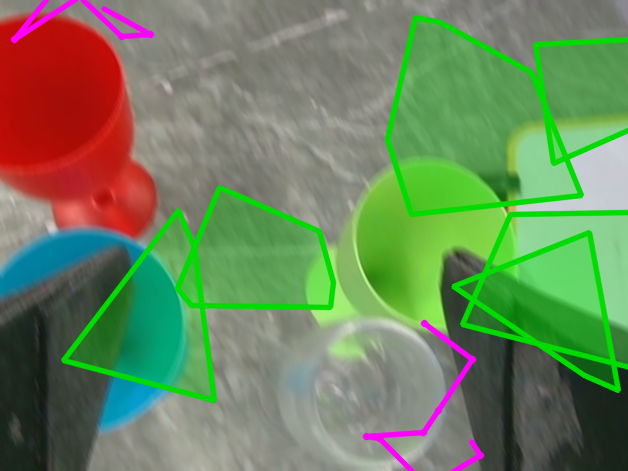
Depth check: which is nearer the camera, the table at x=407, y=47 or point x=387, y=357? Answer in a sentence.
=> Looking at the table at x=407, y=47 and point x=387, y=357, the camera sits closer to point x=387, y=357.
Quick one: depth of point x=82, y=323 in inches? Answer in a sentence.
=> The estimated depth of point x=82, y=323 from the camera is 4.5 inches.
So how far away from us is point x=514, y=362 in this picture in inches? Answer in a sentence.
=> The range from the camera to point x=514, y=362 is 4.1 inches.
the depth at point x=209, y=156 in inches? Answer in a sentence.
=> Measured from the camera, point x=209, y=156 is 16.7 inches away.
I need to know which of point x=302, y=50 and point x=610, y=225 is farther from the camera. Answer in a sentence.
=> Comparing how far point x=302, y=50 and point x=610, y=225 are from the camera, the farther is point x=302, y=50.
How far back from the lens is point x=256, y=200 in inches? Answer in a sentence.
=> The z-distance from the camera to point x=256, y=200 is 16.6 inches.
